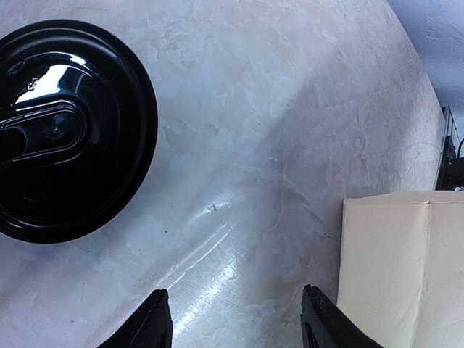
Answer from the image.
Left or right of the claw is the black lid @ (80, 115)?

Going by the photo, left.

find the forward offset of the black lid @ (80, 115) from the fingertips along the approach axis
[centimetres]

3.8 centimetres forward.

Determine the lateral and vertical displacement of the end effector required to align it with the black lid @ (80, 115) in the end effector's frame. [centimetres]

It's 6.9 centimetres left and 6.7 centimetres up.

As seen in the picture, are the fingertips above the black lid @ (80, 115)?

No.

